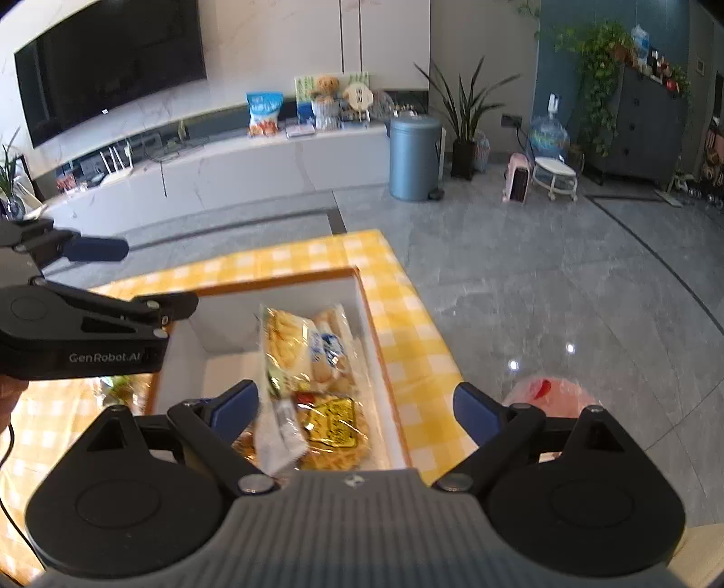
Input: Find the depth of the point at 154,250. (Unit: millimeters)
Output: 1358 mm
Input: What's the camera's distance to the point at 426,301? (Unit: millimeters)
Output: 1065 mm
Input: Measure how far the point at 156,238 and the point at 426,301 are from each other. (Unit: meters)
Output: 1.303 m
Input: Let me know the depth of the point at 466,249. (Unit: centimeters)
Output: 126.8 cm
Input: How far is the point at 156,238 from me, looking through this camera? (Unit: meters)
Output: 1.435 m
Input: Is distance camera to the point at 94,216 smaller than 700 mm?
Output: no
